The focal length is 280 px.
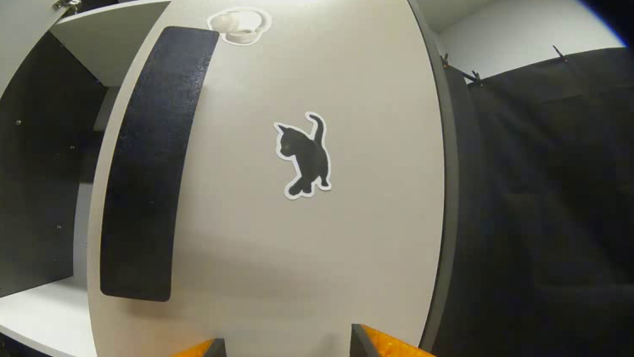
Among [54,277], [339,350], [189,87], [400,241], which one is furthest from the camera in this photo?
[54,277]

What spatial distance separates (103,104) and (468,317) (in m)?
1.296

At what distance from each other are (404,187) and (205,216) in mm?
137

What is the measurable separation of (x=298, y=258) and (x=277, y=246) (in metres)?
0.015

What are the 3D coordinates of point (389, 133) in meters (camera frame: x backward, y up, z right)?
(-0.196, 0.039, 0.054)

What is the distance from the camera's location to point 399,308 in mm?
169

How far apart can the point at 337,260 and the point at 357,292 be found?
0.030 metres

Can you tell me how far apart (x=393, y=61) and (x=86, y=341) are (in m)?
0.407

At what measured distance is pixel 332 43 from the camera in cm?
19.6

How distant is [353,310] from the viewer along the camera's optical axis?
156 millimetres

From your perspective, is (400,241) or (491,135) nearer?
(400,241)

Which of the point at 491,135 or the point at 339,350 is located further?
the point at 491,135

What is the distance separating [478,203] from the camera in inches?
34.41

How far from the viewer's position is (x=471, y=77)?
1.039m

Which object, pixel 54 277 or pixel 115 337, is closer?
pixel 115 337

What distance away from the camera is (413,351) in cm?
9.8

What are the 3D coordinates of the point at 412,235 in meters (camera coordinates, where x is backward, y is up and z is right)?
(-0.186, -0.045, 0.071)

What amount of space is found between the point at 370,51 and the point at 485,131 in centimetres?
98.7

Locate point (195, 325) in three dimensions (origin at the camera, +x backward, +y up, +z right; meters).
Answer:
(-0.117, -0.091, -0.065)

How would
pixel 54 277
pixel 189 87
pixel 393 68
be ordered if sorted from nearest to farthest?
1. pixel 189 87
2. pixel 393 68
3. pixel 54 277

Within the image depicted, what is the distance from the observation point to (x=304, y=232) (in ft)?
0.511

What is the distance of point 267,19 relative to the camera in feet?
0.588

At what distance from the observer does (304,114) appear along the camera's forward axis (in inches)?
6.77
